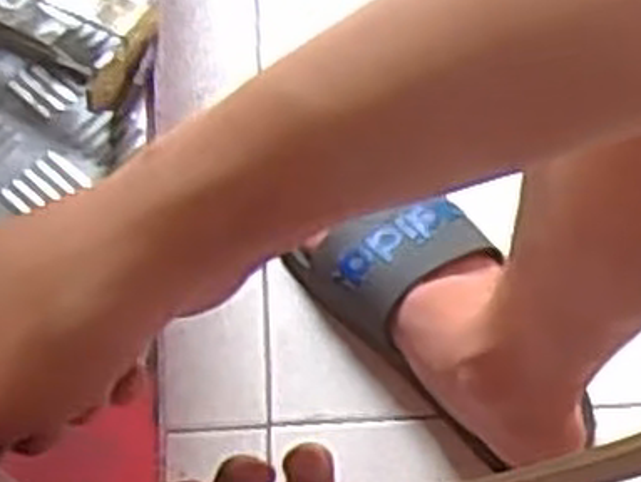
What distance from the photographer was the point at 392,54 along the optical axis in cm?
28.6

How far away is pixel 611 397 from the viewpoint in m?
0.79

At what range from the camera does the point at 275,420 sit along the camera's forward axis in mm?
783

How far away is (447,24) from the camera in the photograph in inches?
11.08

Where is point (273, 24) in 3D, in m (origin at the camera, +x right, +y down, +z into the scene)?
(-0.034, -0.165, 0.941)

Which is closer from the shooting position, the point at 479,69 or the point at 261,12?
the point at 479,69

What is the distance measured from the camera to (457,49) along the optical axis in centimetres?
28.3

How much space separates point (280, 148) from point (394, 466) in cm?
51.0

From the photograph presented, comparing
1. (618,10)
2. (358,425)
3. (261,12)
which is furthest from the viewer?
(261,12)

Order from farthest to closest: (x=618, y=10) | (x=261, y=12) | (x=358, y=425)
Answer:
1. (x=261, y=12)
2. (x=358, y=425)
3. (x=618, y=10)

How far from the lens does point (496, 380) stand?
26.61 inches

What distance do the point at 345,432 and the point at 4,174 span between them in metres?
0.27

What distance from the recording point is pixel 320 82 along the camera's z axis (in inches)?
11.46

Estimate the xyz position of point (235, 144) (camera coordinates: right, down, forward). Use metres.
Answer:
(-0.020, -0.023, 0.293)

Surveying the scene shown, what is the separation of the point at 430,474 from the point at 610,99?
51.2 centimetres

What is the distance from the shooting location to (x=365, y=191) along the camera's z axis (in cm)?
30.4

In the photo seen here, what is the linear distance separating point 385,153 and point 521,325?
0.33 metres

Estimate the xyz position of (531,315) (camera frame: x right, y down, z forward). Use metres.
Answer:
(0.105, 0.037, 0.593)

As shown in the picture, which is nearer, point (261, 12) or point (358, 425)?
point (358, 425)

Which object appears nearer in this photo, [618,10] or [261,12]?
[618,10]

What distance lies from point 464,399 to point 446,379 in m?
0.02

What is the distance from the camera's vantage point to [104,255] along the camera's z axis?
30.2cm
